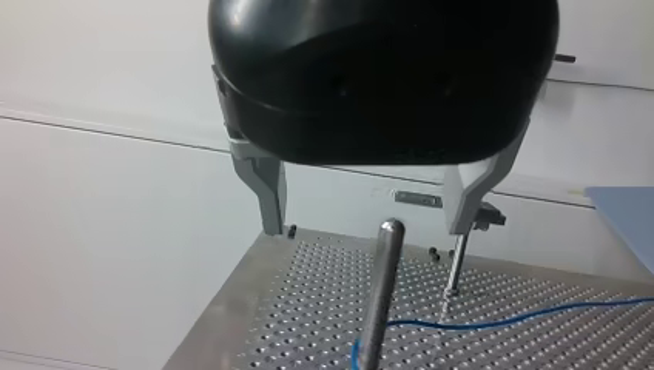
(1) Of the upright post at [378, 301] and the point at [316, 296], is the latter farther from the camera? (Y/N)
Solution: Y.
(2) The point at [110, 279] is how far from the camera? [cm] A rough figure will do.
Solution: 126cm.
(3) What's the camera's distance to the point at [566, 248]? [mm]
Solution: 1144mm.
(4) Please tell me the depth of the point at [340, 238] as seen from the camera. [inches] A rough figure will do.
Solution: 27in.
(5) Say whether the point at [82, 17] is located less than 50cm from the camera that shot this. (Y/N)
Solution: N.
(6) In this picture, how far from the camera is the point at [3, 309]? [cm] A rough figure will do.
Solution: 130cm.
